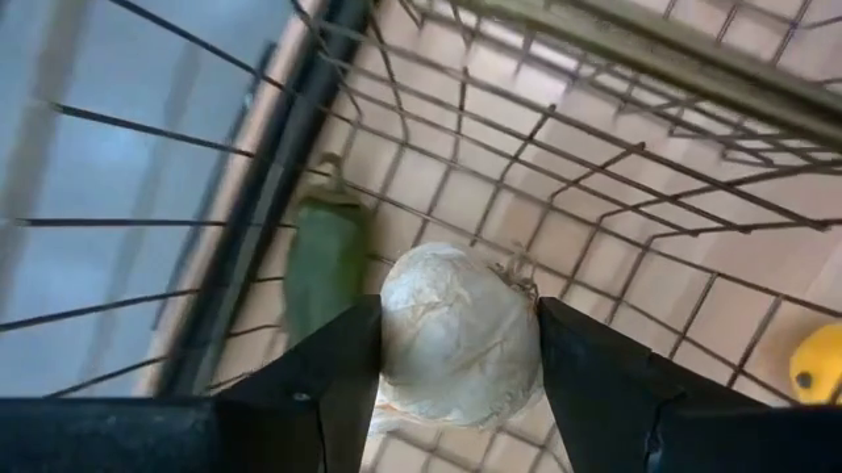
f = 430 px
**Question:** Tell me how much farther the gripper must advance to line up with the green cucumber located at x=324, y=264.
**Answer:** around 7.6 centimeters

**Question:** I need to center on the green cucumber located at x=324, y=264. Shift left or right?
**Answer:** left

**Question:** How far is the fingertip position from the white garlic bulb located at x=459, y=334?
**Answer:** around 1.7 centimeters

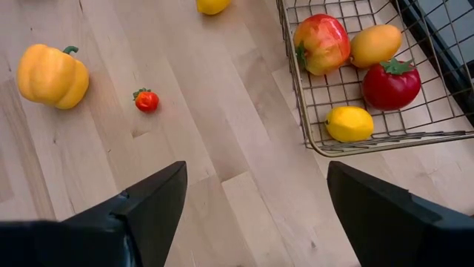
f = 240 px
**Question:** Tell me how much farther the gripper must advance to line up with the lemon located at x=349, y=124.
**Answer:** around 21.0 centimeters

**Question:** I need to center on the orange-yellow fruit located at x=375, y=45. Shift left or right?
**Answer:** right

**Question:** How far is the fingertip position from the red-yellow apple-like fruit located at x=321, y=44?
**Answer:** around 26.7 centimeters

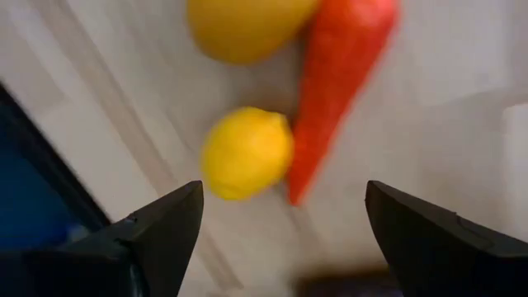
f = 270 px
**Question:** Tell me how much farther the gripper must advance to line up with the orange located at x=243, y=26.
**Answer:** around 4.2 centimeters

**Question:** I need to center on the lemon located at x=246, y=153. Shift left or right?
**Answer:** left

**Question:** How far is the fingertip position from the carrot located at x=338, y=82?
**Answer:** around 7.6 centimeters

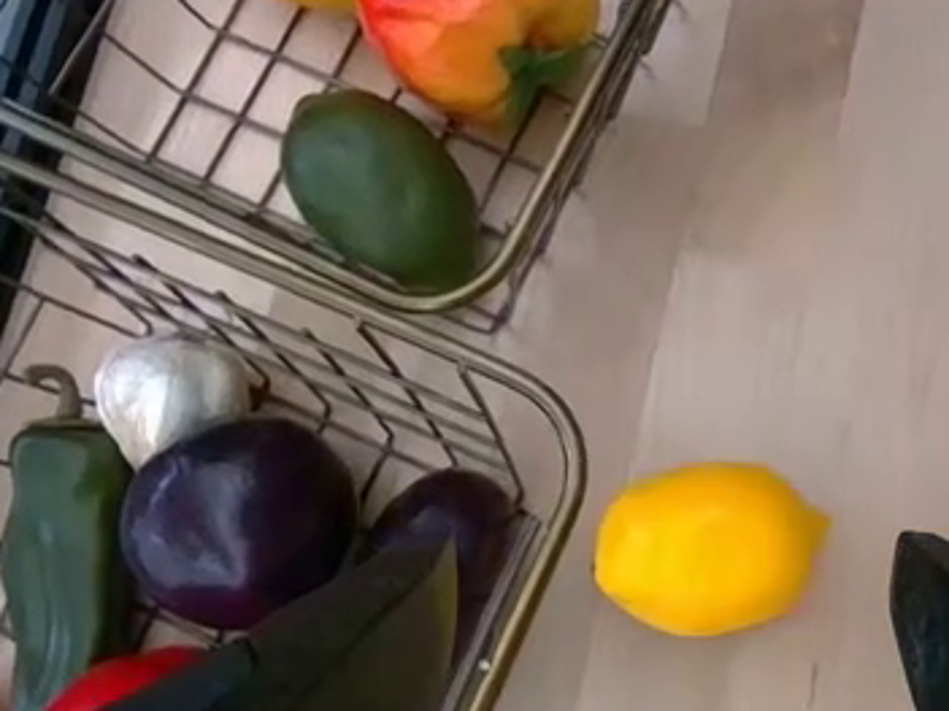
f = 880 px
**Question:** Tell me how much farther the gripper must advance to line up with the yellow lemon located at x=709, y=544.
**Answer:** around 12.5 centimeters

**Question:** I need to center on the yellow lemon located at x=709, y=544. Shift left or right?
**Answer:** right

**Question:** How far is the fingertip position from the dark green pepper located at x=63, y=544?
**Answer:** around 24.3 centimeters

